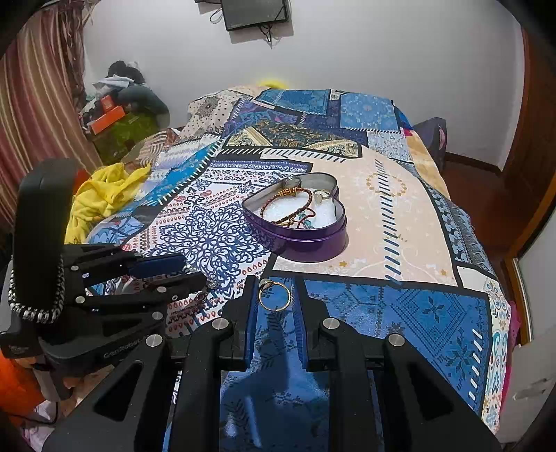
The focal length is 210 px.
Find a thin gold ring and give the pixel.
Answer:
(275, 296)

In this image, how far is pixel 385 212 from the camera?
20.2 centimetres

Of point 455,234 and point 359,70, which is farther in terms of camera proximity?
point 359,70

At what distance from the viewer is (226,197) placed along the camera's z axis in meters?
0.29

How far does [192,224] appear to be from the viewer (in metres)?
0.26

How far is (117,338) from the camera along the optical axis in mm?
82

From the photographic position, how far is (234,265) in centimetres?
19.7

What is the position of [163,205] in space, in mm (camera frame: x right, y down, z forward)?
(-147, -33, 266)

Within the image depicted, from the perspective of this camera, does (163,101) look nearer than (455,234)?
No

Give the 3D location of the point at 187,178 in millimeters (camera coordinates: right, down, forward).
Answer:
(-134, -84, 324)

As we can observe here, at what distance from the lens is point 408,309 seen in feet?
0.40

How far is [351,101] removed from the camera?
2.017ft

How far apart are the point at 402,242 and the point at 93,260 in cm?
26.8

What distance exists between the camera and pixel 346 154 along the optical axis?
0.32 m

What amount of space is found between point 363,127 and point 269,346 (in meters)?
0.65

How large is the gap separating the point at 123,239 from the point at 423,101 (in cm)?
171.4

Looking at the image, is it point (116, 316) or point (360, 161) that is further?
point (360, 161)

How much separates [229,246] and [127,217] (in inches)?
6.21
